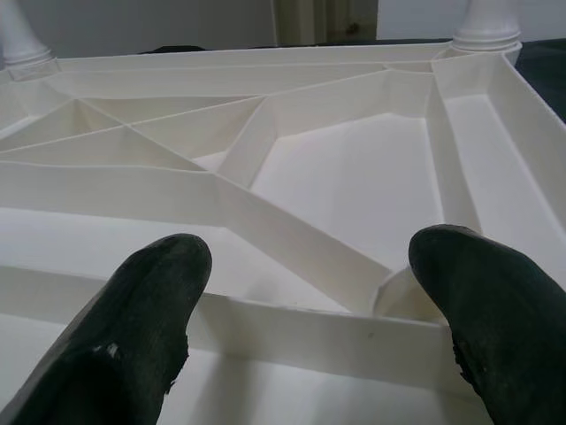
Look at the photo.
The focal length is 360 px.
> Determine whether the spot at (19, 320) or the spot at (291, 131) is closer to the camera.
spot at (19, 320)
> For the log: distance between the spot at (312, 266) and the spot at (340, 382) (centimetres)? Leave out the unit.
4.4
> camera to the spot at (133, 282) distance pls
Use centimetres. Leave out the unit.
6.9
